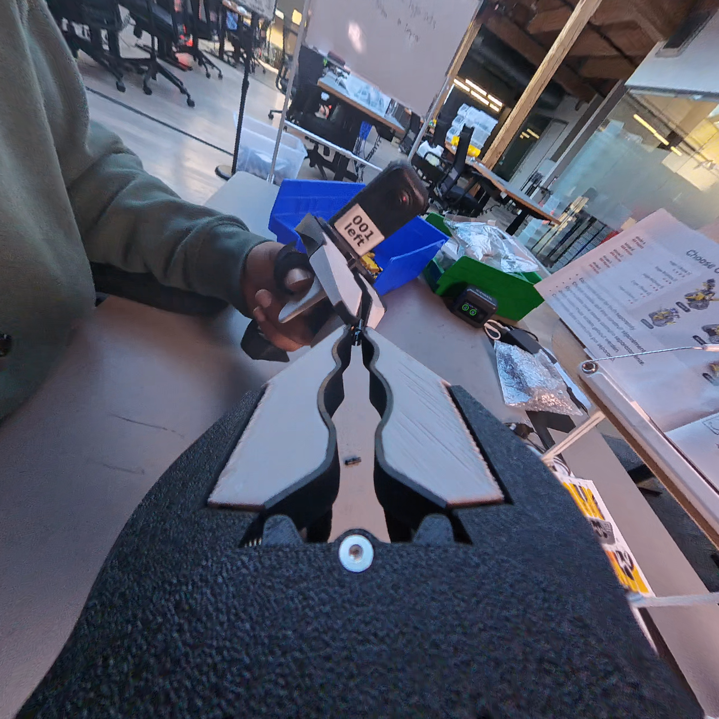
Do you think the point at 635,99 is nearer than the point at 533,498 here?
No

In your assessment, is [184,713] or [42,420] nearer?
[184,713]

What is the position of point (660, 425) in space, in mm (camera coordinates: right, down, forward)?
(233, 51, 233)

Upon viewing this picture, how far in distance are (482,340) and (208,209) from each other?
51.2 cm

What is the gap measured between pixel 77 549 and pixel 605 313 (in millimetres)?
450

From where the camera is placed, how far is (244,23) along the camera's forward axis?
454.1 cm

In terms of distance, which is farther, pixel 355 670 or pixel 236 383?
pixel 236 383

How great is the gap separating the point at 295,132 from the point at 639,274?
4218mm

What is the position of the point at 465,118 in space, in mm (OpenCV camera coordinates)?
(1732, -3938, 4921)

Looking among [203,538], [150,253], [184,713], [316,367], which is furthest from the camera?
[150,253]

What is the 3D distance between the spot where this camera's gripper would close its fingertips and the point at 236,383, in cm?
19.6

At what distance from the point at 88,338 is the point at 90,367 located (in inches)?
1.34

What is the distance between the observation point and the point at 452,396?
0.304 ft

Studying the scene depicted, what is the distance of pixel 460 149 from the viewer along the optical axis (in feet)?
10.328

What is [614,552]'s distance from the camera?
35.0 cm

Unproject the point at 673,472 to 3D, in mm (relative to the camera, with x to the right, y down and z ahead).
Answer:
(219, 79, 210)

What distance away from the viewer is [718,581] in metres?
1.506

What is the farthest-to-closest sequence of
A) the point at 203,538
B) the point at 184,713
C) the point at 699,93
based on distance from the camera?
the point at 699,93 → the point at 203,538 → the point at 184,713

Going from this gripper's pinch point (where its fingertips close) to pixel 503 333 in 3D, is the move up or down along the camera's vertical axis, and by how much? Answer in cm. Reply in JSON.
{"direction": "up", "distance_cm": 4.0}

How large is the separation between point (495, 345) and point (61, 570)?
601 millimetres

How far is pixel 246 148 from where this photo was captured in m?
2.313

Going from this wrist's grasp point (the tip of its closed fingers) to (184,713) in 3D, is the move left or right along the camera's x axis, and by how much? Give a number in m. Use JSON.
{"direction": "left", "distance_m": 0.021}

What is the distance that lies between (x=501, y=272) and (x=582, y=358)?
1.256 feet

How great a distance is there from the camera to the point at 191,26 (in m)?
3.882

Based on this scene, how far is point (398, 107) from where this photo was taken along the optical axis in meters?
3.010

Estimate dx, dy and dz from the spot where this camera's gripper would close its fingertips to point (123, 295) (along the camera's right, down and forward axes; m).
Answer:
(-0.243, -0.051, 0.159)

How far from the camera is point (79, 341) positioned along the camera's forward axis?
0.866 feet
